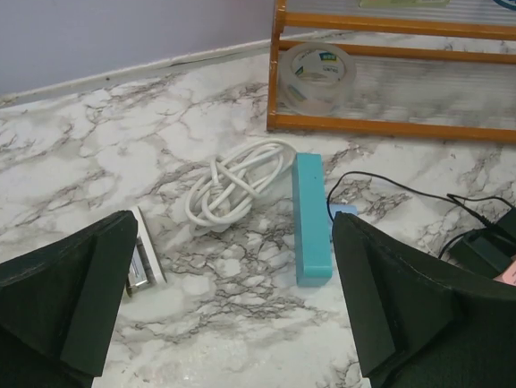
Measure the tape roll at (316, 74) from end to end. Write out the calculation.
Actual size ≈ 10.6 cm
Edge pixels: (278, 74), (353, 84)
Apparent size = √((353 − 278)² + (84 − 74)²) = 76 px
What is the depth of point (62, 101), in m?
0.55
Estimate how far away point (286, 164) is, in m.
0.47
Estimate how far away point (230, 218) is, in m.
0.39
